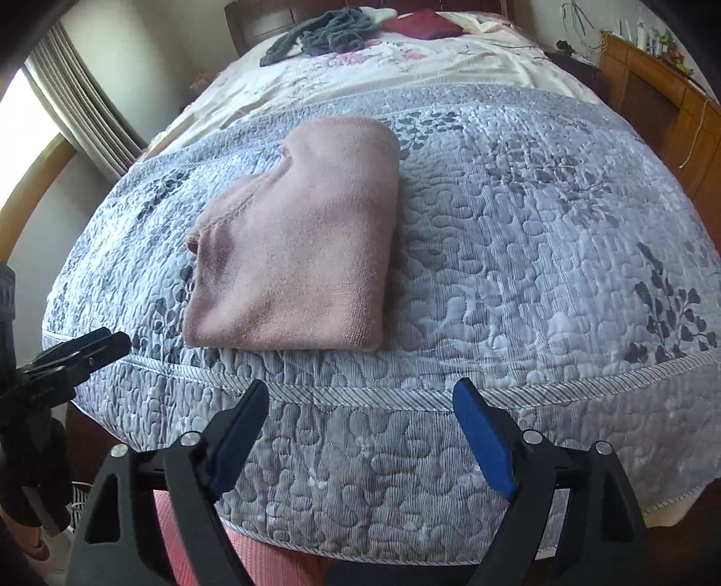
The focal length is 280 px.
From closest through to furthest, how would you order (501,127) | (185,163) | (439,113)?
(501,127)
(439,113)
(185,163)

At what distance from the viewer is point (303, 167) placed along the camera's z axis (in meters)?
0.266

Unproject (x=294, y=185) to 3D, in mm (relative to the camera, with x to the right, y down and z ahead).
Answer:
(-68, -126, 261)

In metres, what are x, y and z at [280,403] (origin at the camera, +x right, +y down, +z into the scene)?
(-0.074, 0.090, 0.238)

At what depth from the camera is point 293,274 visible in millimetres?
235

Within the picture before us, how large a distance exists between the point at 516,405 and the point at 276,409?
0.677ft

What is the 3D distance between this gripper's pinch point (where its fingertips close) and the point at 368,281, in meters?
0.093

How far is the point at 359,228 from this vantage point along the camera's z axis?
21.5 centimetres

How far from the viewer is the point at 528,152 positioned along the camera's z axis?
0.948ft

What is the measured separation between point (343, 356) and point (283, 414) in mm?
79

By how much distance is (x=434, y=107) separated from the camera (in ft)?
1.314

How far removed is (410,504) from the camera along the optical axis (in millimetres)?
174

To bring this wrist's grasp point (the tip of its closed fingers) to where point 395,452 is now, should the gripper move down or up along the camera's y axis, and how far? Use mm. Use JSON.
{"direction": "down", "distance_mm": 77}

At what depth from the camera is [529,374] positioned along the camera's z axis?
0.601 ft

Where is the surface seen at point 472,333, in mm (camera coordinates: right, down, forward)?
(91, 22, 213)

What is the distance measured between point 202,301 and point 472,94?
59.7 centimetres

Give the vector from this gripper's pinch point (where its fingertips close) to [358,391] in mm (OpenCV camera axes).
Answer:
(-3, 35, 96)

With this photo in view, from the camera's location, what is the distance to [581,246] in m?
0.212

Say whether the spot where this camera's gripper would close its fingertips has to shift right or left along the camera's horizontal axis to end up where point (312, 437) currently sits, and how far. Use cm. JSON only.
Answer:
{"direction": "left", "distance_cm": 4.4}

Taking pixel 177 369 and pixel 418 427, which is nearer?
pixel 418 427

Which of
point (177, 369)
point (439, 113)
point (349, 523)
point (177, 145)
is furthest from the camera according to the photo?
point (177, 145)

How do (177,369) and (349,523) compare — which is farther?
(177,369)

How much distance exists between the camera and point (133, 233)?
456 mm

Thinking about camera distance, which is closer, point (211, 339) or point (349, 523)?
point (349, 523)

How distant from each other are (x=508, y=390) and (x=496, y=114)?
1.440ft

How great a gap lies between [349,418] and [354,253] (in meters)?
0.135

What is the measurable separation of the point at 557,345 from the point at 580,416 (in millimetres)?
64
